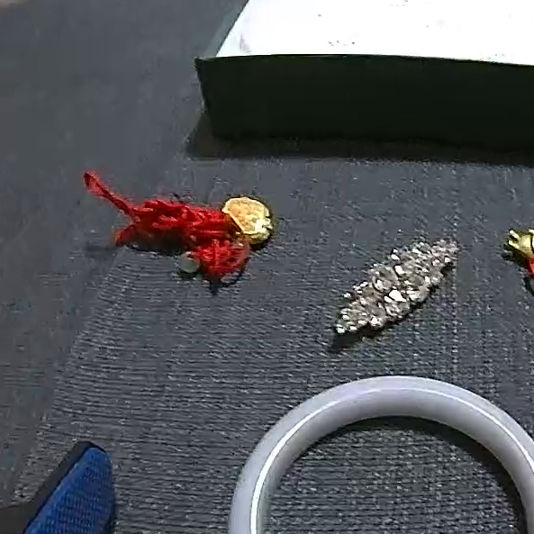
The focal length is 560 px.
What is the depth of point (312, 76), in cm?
18.3
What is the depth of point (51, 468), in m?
0.119
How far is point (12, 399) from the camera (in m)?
0.132
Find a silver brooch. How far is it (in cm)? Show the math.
Pixel: (395, 285)
Edges: (375, 264), (413, 309)
Size in pixels = √((413 - 375)² + (309 - 264)²) = 59 px
True size ≈ 1.6 cm
Distance = focal length × true size / size in pixels = 560 × 1.6 / 59 = 15.2 cm
